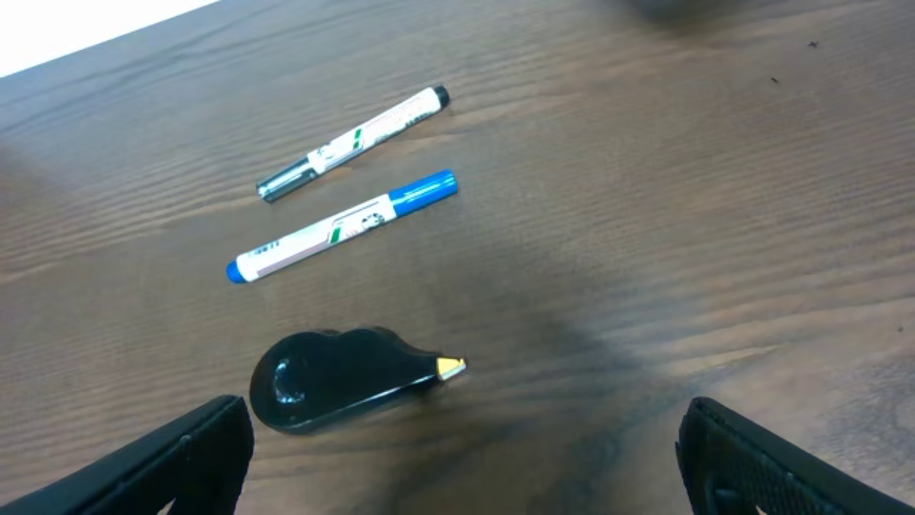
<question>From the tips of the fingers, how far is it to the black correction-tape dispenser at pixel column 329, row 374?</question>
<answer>12.5 centimeters.</answer>
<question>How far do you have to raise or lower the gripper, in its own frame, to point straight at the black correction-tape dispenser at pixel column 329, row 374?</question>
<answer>Down: 6.4 centimeters.</answer>
